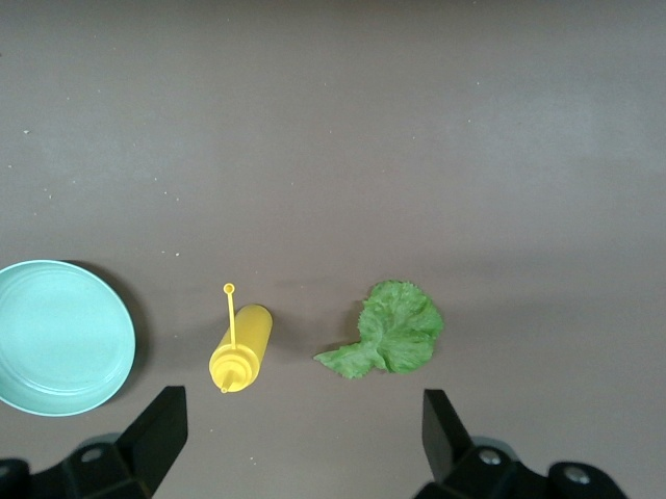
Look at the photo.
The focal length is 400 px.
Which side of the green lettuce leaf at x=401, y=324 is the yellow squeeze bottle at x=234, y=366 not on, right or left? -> right
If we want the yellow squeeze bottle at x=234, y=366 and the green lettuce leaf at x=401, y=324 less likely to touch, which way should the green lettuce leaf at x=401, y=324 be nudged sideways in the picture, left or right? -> right
